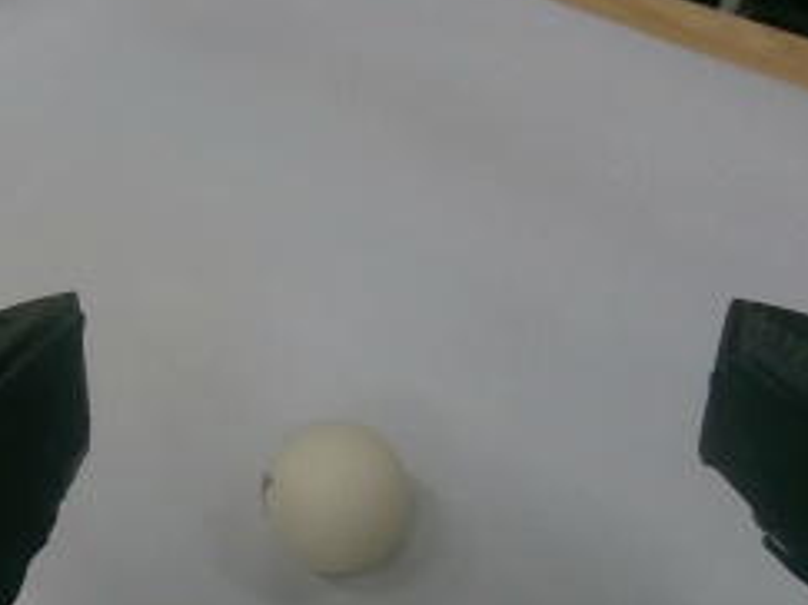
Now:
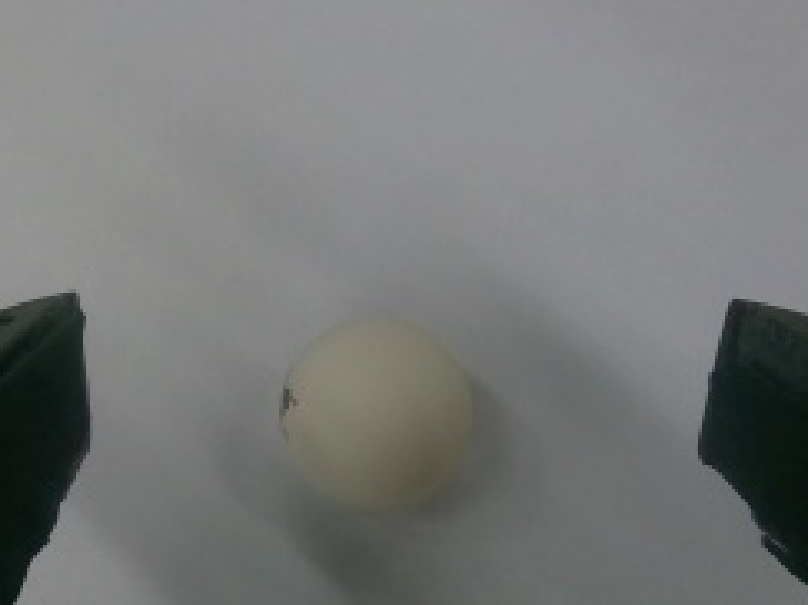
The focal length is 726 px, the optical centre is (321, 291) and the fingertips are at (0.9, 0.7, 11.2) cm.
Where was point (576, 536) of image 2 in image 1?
[516, 600]
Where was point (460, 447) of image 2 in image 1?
[409, 523]
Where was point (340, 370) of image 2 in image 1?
[314, 453]
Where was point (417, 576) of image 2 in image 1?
out of view
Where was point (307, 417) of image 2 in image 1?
[284, 490]
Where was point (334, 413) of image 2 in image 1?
[307, 487]
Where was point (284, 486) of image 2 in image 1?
[257, 559]
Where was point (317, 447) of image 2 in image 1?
[292, 512]
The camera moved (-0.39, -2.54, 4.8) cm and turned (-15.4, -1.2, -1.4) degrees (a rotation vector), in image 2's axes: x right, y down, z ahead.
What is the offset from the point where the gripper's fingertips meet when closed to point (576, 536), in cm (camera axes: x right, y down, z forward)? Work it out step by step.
Match in image 1: (516, 600)
Lens distortion: small
With the camera's turn undone = (516, 600) rotated by (15.4, 1.2, 1.4) degrees = (513, 394)
Shift in y = 394 − 536 = -142 px
Pixels from centre = 394 − 291 = 103 px
Depth = (focal length × move down − pixels from centre × move ahead) / shift = (726 × (-2.54) − 103 × 4.8) / (-142) = (-1844.04 − 494.4) / (-142) = -2338.44 / (-142) = 16.5 cm
Right of the camera = (x − centre x) × depth / focal length = (576 − 321) × 16.5 / 726 = 5.8 cm
Down from the camera = (y − centre y) × depth / focal length = (536 − 291) × 16.5 / 726 = 5.6 cm
Offset = (right, down, depth) − fingertips = (5.8, 5.6, 16.5) − (0.9, 0.7, 11.2) = (4.9, 4.9, 5.3) cm
Is that point where the fingertips would close? no
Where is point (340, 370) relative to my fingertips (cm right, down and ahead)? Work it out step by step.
Match in image 1: (314, 453)
Lens distortion: small
With the camera's turn undone = (314, 453) rotated by (15.4, 1.2, 1.4) degrees = (328, 255)
Shift in y = 255 − 370 = -115 px
Pixels from centre = 255 − 291 = -36 px
Depth = (focal length × move down − pixels from centre × move ahead) / shift = (726 × (-2.54) − (-36) × 4.8) / (-115) = (-1844.04 − (-172.8)) / (-115) = -1671.24 / (-115) = 14.5 cm
Right of the camera = (x − centre x) × depth / focal length = (340 − 321) × 14.5 / 726 = 0.4 cm
Down from the camera = (y − centre y) × depth / focal length = (370 − 291) × 14.5 / 726 = 1.6 cm
Offset = (right, down, depth) − fingertips = (0.4, 1.6, 14.5) − (0.9, 0.7, 11.2) = (-0.5, 0.9, 3.3) cm
Is that point where the fingertips would close? no
